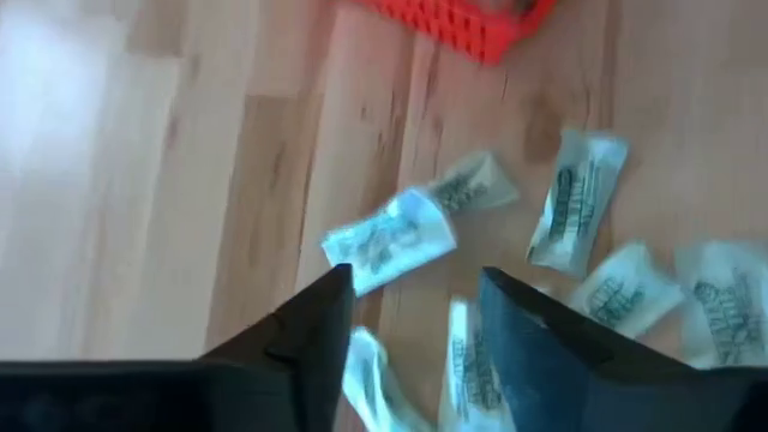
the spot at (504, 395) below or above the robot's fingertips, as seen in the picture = below
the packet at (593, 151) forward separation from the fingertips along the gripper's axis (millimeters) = 76
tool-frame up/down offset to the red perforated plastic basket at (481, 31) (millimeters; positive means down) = -74
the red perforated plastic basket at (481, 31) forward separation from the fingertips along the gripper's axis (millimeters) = 80
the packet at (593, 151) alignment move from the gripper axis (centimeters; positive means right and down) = 8.2, -2.5
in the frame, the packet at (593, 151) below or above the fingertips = above
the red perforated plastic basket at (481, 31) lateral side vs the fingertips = right
